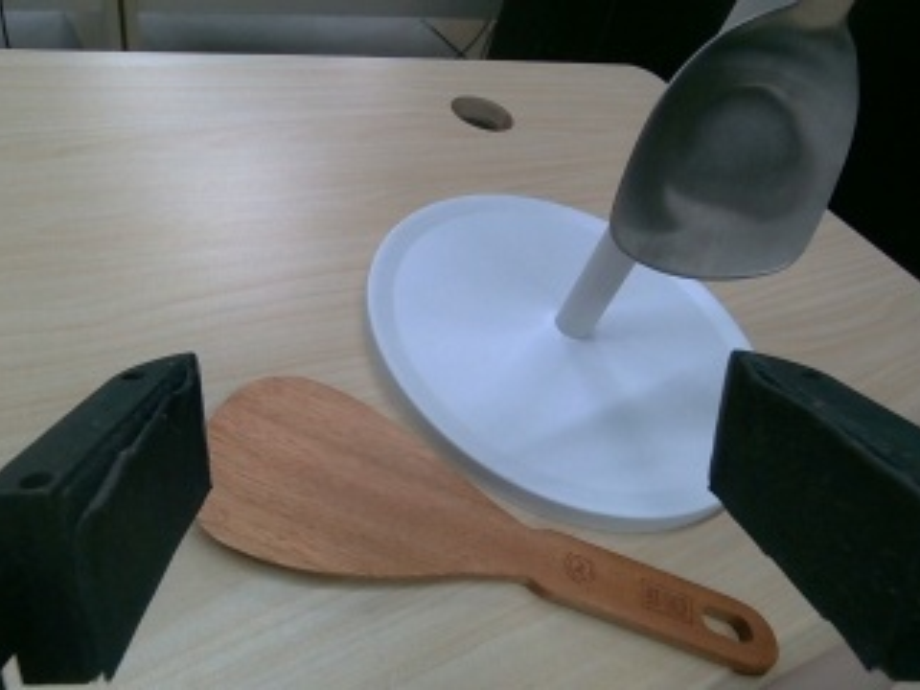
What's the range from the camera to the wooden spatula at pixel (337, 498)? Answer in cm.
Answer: About 22.1 cm.
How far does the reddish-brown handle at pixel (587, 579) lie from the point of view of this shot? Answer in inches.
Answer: About 8.7 in.
